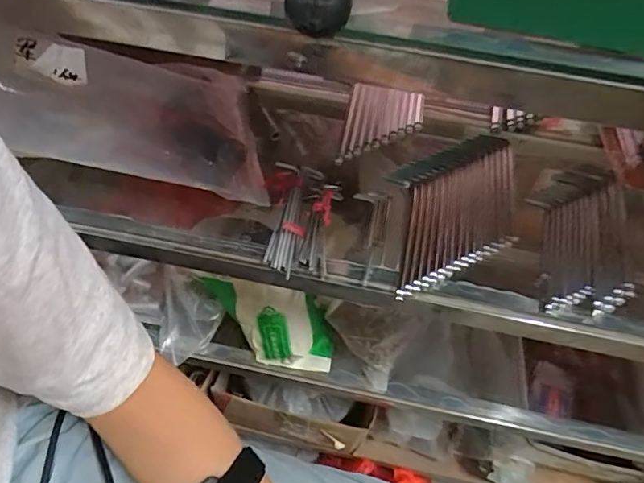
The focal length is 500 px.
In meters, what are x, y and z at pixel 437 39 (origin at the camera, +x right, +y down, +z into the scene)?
(0.055, -0.097, 0.248)

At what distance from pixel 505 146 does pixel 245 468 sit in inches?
15.81

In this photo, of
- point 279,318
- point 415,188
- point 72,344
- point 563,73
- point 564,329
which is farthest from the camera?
point 279,318

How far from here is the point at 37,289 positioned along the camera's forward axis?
0.260 metres

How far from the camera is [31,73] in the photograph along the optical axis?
33.9cm

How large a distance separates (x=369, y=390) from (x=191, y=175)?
33.0 cm

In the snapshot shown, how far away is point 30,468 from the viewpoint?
0.339m

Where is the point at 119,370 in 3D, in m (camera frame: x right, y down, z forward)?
(-0.129, 0.082, 0.308)

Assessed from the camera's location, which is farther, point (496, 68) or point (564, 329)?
point (564, 329)

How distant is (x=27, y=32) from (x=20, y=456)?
310 millimetres

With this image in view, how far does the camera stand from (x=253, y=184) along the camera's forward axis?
0.451m

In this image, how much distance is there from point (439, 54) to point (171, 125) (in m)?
0.250

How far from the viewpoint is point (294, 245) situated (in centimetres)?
41.7

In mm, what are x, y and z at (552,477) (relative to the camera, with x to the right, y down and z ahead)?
(353, 364, 792)

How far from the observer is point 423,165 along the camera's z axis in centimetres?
50.1

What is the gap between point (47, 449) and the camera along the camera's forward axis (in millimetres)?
349

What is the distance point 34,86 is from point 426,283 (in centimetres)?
32.8

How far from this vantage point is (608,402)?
2.540 ft

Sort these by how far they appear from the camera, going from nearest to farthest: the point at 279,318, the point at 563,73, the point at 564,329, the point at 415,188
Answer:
the point at 563,73 < the point at 564,329 < the point at 415,188 < the point at 279,318

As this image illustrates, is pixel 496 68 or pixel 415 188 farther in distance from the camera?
pixel 415 188

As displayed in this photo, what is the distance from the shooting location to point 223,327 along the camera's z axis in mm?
590

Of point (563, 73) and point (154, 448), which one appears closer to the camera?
point (563, 73)

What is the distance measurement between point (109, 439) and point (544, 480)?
2.315 ft
